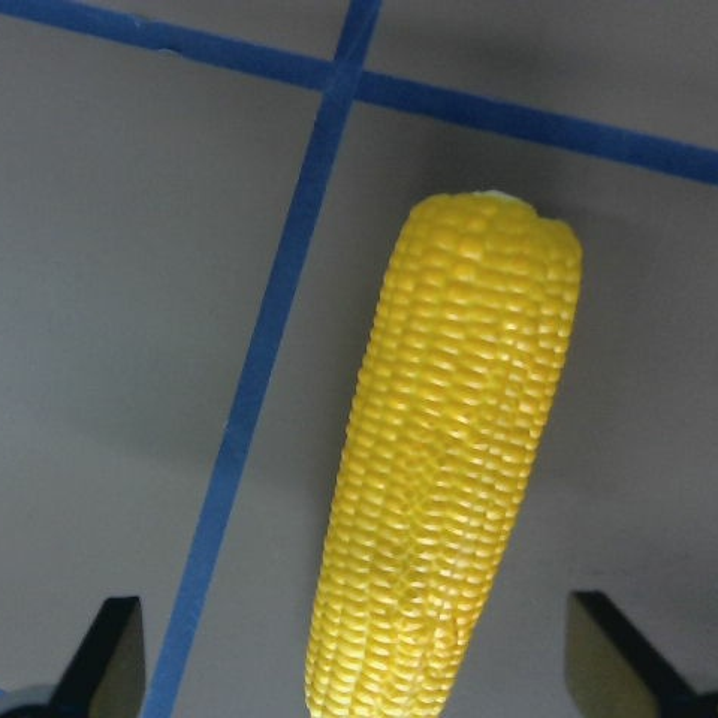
With 39 mm more along my pointing direction, would I still be short of the corn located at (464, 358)?
(A) No
(B) Yes

(A) No

How far vertically does the corn sit from the gripper's forward line, in the gripper's own frame?
(A) down: 57 mm
(B) up: 57 mm

(B) up: 57 mm

Would you say the corn is left or right of the gripper?
(A) left
(B) right

(B) right

